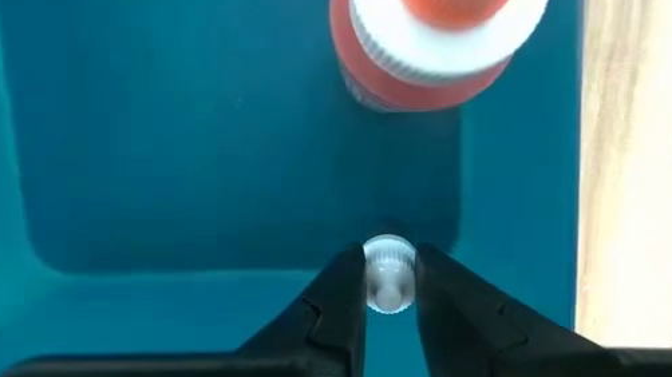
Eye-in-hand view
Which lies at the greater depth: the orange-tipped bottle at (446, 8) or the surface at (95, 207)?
That would be the surface at (95, 207).
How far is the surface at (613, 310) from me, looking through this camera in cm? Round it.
16 cm, roughly.
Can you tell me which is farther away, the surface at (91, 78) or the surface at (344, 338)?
That would be the surface at (91, 78).
